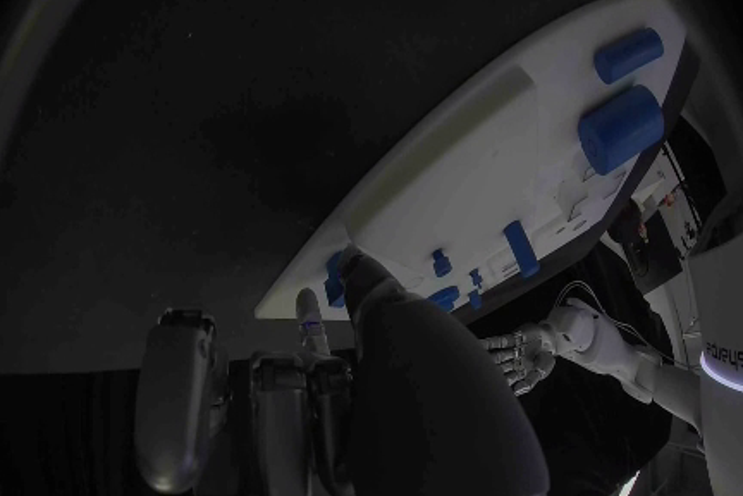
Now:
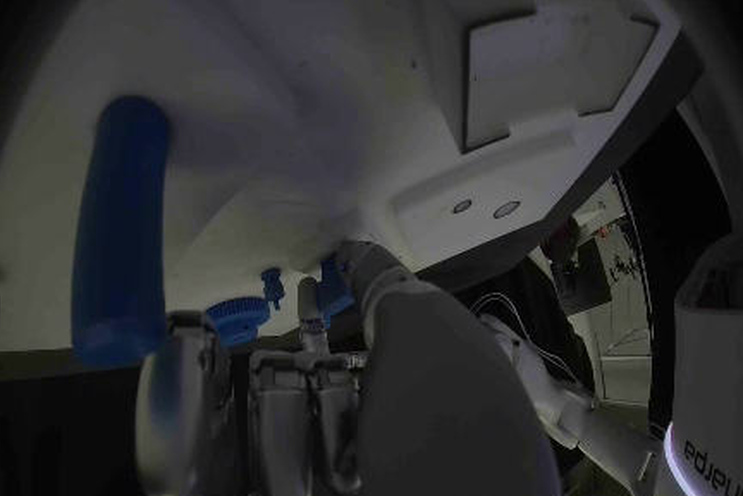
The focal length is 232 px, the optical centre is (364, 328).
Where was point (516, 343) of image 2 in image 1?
[596, 317]
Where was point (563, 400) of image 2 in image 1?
[637, 360]
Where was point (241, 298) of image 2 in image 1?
[452, 286]
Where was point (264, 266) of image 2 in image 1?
[476, 266]
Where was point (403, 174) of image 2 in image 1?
[540, 223]
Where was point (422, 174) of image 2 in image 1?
[546, 221]
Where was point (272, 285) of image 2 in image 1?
[478, 275]
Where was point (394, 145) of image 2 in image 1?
[541, 215]
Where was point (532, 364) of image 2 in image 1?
[609, 333]
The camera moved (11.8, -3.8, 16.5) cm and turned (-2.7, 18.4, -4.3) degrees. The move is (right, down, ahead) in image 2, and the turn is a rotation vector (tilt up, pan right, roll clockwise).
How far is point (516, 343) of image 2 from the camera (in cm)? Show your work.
In image 1: (596, 317)
Lens distortion: too large to triangulate
Depth ≈ 38.9 cm
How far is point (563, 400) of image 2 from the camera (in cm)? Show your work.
In image 1: (637, 360)
Lens distortion: too large to triangulate
Depth ≈ 38.5 cm
